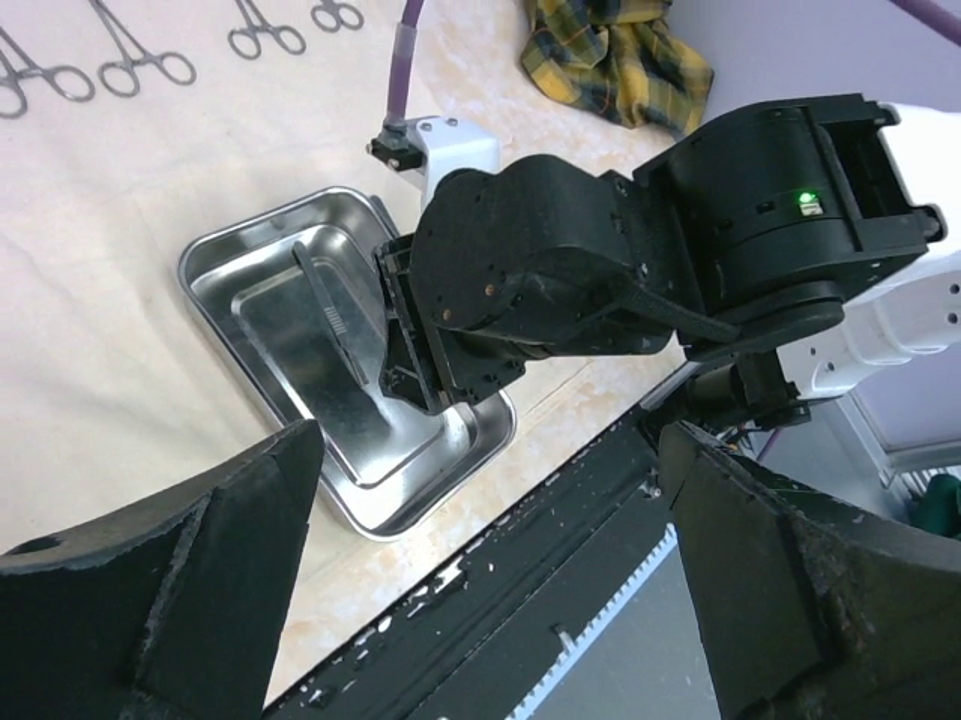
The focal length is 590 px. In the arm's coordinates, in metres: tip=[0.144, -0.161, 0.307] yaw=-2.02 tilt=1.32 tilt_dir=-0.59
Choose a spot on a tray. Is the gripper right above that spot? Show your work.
Tray: pixel (398, 461)
Spot straight below the gripper: (280, 544)
Gap right in the image ≈ 0.079 m
Gap up in the image ≈ 0.066 m
Image right, in the arm's axes = (cos(yaw), sin(yaw)) = (cos(-2.02), sin(-2.02)) = (-0.434, -0.901)
Image up, in the arm's axes = (-sin(yaw), cos(yaw)) = (0.901, -0.434)
Move = gap right × image right + gap up × image up = 0.079 × (-0.434, -0.901) + 0.066 × (0.901, -0.434) = (0.025, -0.100) m
New position = tip + move = (0.144, -0.161) + (0.025, -0.100) = (0.169, -0.261) m
Length of the move = √(0.025² + (-0.100)²) = 0.103 m
Lined up (within 0.02 m)? 0.103 ≥ 0.02, so no
